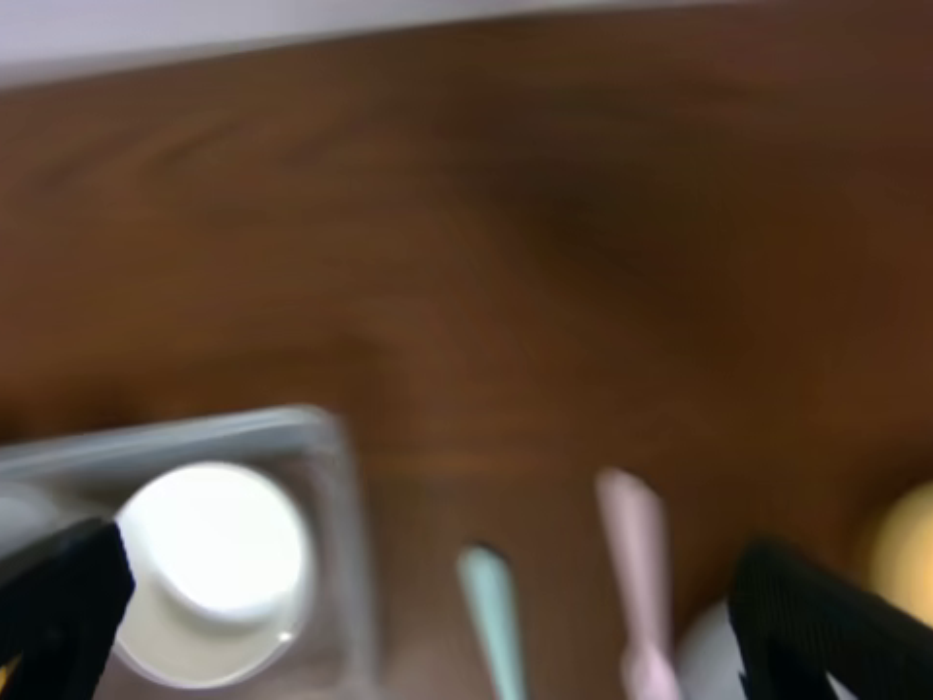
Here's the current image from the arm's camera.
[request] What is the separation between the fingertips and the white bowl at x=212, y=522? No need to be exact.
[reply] 339 millimeters
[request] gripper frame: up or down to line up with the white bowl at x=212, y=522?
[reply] down
